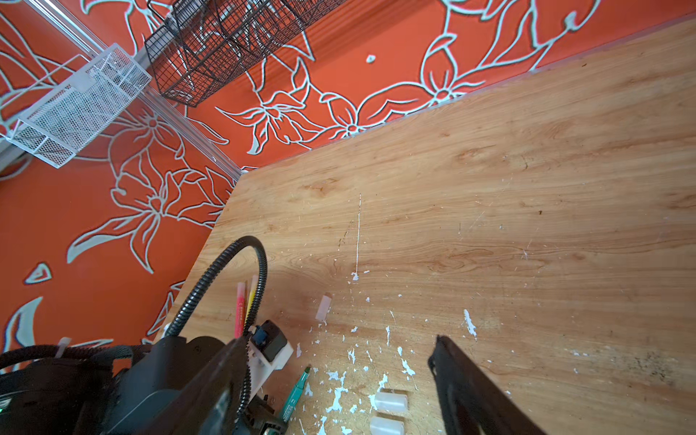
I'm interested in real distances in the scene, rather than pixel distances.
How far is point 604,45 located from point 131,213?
3.479 feet

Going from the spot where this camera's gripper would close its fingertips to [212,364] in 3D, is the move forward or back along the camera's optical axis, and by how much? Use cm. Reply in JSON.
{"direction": "back", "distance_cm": 1.8}

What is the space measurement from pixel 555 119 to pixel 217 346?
526mm

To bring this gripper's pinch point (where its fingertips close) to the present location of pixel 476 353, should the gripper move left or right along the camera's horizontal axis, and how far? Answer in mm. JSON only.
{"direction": "right", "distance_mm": 153}

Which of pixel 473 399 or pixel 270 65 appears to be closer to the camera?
pixel 473 399

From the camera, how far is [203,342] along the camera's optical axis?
0.715ft

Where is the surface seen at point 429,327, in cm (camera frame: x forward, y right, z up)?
(30.9, 11.4, -13.9)

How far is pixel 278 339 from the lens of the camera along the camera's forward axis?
0.30 m

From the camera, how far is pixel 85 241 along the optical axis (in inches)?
22.79

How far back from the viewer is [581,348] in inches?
9.13

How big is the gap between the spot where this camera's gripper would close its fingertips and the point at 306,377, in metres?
0.32

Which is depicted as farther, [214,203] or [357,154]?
[214,203]

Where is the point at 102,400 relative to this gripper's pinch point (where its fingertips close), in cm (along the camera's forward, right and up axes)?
(9.7, -18.6, -9.0)

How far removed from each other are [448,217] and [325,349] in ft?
0.87

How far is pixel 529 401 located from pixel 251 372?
28.2 centimetres

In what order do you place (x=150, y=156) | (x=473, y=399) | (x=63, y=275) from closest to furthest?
(x=473, y=399) → (x=63, y=275) → (x=150, y=156)

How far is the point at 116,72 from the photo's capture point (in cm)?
54.9

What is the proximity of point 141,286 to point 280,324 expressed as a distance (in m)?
0.48

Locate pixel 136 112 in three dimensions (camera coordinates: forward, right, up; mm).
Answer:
(698, -583, 262)

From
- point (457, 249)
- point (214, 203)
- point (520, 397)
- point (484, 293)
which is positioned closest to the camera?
point (520, 397)

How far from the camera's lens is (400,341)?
1.043ft

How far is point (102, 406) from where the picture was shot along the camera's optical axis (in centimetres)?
18.5

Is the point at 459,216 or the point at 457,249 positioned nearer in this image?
the point at 457,249

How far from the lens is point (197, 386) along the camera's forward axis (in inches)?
2.71

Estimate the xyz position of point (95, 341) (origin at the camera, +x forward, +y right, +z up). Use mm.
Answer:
(571, -573, -288)

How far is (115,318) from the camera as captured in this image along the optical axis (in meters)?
0.60

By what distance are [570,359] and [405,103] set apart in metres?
0.51
